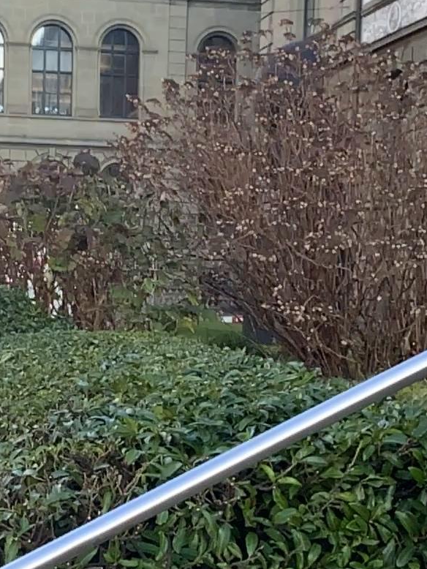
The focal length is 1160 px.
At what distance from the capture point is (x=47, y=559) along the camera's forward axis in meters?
2.38

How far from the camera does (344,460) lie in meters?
3.11

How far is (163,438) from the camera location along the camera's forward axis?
3433 millimetres

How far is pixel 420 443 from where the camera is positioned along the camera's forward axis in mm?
3208

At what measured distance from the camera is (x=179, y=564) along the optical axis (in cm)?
291

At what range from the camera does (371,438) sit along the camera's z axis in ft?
10.4
